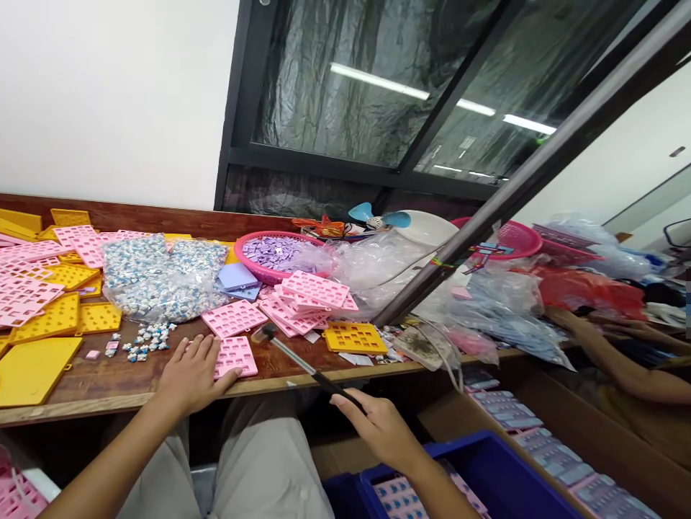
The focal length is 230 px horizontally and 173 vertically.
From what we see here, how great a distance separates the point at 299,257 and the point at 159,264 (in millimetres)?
417

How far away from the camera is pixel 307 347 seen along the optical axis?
21.17 inches

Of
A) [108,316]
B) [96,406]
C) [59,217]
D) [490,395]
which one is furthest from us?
[490,395]

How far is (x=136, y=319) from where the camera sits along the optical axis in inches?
14.72

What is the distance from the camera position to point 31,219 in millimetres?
391

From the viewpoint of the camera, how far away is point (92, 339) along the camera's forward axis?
0.302m

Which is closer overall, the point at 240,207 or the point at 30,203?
the point at 30,203

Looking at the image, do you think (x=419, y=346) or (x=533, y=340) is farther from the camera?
(x=533, y=340)

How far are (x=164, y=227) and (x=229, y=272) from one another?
15.87 inches

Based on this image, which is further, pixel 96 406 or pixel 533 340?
pixel 533 340

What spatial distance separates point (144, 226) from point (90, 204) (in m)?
0.182

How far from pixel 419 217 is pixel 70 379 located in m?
1.359

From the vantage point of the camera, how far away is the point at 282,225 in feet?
3.024

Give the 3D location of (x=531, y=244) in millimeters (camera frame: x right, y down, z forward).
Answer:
(777, -91, 1460)

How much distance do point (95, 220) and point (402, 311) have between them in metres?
1.022

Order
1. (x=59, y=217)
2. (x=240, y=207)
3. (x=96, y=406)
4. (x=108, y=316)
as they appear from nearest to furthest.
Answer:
(x=96, y=406) → (x=108, y=316) → (x=59, y=217) → (x=240, y=207)

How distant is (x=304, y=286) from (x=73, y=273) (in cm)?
60.0

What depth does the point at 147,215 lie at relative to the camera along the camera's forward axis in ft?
1.986

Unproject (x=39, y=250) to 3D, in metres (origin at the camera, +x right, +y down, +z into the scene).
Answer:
(-0.777, -0.032, 0.351)

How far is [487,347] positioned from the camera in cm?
78.0

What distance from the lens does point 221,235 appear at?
837 mm

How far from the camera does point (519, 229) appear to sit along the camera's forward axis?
1.454 metres

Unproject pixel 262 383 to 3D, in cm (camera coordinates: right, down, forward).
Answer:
(-14.5, 30.4, 39.5)
